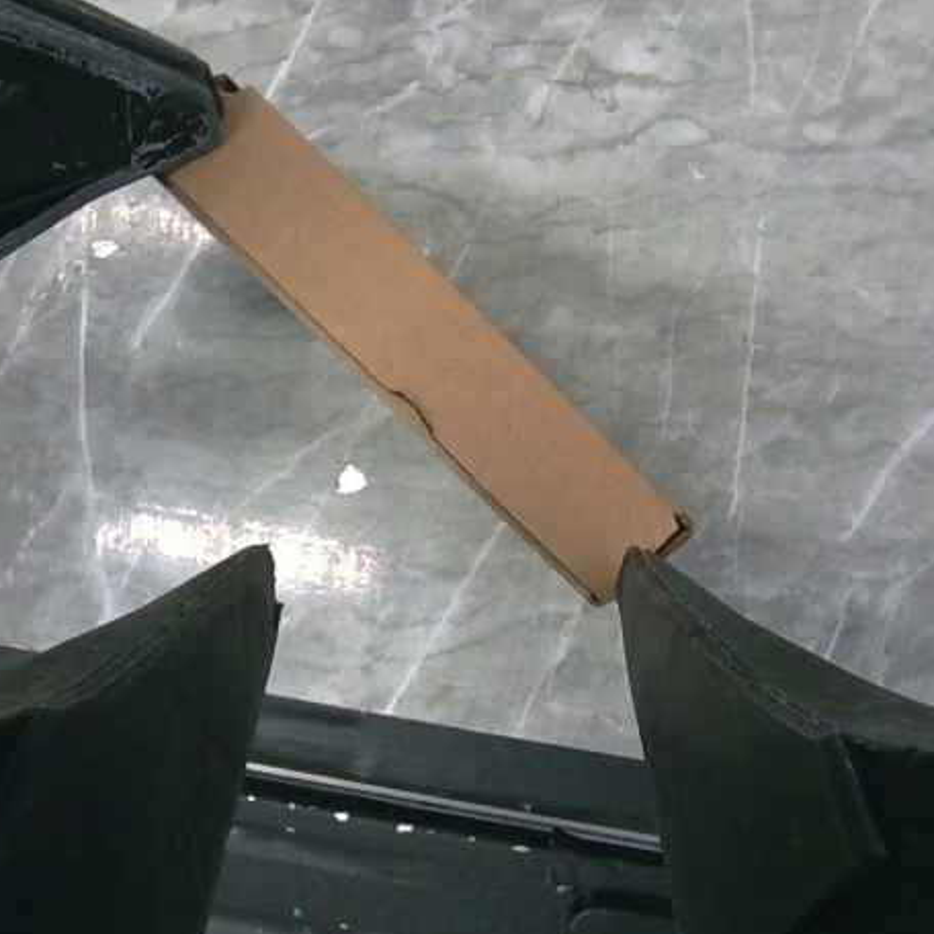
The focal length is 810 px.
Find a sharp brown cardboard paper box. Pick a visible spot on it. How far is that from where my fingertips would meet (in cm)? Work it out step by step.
Where the fingertips would meet: pixel (444, 569), depth ≈ 14.9 cm
Sharp brown cardboard paper box: pixel (265, 191), depth ≈ 16.1 cm
Ahead = object depth − fingertip depth = 16.1 − 14.9 = 1.2 cm
Right of the fingertips ≈ -3.6 cm
Down from the fingertips ≈ -7.4 cm
Total distance = √(ahead² + right² + down²) = √(1.2² + (-3.6)² + (-7.4)²) = 8.3 cm
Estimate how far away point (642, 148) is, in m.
0.235
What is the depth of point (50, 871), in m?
0.072
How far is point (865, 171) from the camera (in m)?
0.229
